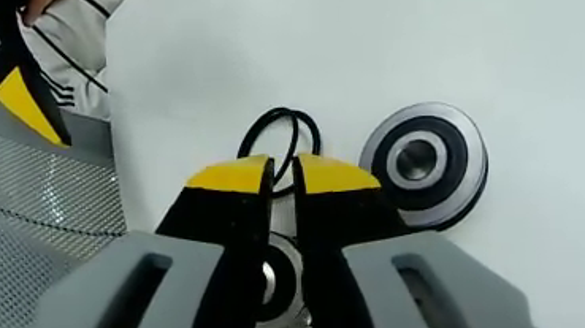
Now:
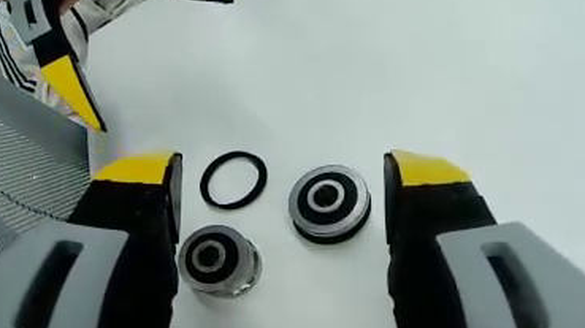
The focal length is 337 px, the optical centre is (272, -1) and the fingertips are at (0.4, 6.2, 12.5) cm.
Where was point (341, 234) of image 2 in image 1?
[456, 214]
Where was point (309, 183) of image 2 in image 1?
[386, 142]
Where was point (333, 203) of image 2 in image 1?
[432, 170]
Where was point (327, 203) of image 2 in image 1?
[422, 172]
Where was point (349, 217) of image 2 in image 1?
[463, 187]
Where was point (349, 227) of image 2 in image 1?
[466, 202]
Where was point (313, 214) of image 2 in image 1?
[403, 195]
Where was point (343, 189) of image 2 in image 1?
[442, 143]
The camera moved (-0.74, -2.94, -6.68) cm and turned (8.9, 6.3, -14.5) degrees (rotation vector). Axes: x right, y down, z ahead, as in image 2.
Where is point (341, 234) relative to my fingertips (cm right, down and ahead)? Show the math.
In image 1: (456, 214)
Lens distortion: large, but it mostly cancels out here
Corrected for the turn = (456, 214) rotated by (-8.9, -6.3, 14.5) degrees = (361, 323)
Parallax in y = 323 - 234 = 89 px
Pixels from centre = 323 - (-1) = 324 px
Depth = (focal length * move down - pixels from centre * move ahead) / parallax = (337 * (-2.94) - 324 * (-6.68)) / 89 = (-990.78 - (-2164.32)) / 89 = 1173.54 / 89 = 13.2 cm
Right of the camera: about 3.3 cm
Down from the camera: about 11.4 cm
Offset = (right, down, depth) - fingertips = (3.3, 11.4, 13.2) - (0.4, 6.2, 12.5) = (2.9, 5.2, 0.7) cm
Between the fingers? no
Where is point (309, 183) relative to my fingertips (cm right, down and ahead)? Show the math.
In image 1: (386, 142)
Lens distortion: too large to triangulate
Depth by eye: about 16.0 cm
Right of the camera: about 2.0 cm
Down from the camera: about 9.8 cm
Offset = (right, down, depth) - fingertips = (2.0, 9.8, 16.0) - (0.4, 6.2, 12.5) = (1.6, 3.6, 3.5) cm
Between the fingers? no
